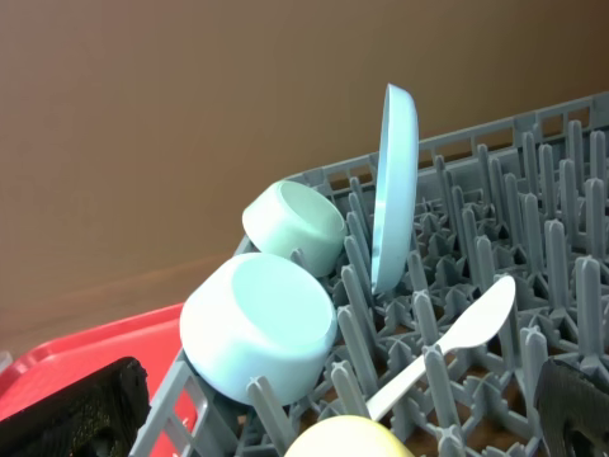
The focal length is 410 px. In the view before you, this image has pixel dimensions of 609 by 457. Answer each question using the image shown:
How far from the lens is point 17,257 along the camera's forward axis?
714 mm

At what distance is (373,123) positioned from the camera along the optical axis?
1.853 feet

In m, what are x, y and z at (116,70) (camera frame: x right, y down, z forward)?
(-0.249, -0.210, 0.568)

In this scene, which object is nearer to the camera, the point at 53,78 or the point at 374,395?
the point at 374,395

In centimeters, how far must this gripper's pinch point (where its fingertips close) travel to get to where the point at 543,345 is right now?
16.0

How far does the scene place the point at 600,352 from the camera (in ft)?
0.86

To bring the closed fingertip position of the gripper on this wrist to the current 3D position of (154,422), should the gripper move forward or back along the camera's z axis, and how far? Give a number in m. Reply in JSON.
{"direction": "forward", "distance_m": 0.145}

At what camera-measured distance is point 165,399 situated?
25.2 cm

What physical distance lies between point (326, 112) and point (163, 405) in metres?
0.43

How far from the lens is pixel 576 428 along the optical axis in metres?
0.07

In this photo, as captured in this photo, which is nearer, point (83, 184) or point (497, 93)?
point (497, 93)

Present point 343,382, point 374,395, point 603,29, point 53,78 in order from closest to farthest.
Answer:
point 343,382 < point 374,395 < point 603,29 < point 53,78

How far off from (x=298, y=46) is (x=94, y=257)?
469mm

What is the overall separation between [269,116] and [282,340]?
379 mm

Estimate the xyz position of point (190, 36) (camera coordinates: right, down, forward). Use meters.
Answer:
(-0.144, -0.246, 0.539)

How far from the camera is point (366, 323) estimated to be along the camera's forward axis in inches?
13.43

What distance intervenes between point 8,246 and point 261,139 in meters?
0.46

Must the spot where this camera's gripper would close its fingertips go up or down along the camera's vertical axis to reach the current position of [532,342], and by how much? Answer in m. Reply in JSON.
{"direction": "down", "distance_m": 0.025}

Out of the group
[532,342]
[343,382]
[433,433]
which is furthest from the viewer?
[433,433]

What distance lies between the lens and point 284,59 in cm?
53.9

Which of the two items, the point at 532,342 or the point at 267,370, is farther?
the point at 267,370

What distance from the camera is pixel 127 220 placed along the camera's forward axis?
66.7cm

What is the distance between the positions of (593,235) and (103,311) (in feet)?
2.07

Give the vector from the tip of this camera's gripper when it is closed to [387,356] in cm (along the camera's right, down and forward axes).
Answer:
(6.1, 7.1, 24.2)

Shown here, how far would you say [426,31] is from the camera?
20.02 inches

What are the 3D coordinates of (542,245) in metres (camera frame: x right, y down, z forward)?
(0.234, 0.017, 0.384)

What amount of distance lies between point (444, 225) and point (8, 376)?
1.835ft
